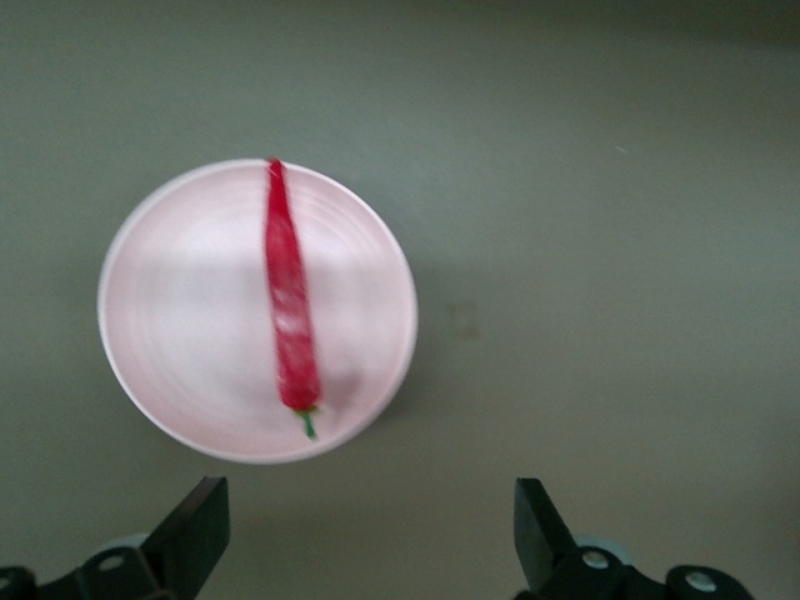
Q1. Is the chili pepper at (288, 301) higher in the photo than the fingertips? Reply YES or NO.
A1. YES.

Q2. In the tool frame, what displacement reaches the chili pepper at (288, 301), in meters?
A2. The hand-frame displacement from the fingertips to the chili pepper at (288, 301) is 0.068 m to the left, 0.050 m up and 0.165 m forward.

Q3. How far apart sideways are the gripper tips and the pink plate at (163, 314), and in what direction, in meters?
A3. With respect to the gripper tips, the lateral displacement of the pink plate at (163, 314) is 0.148 m to the left.

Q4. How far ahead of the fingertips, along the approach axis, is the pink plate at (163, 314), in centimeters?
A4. Looking down the gripper's axis, the fingertips are behind the pink plate at (163, 314) by 15.7 cm.

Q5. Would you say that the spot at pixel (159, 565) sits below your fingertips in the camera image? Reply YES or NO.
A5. YES.

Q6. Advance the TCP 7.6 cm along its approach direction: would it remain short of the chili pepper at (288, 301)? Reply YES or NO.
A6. YES

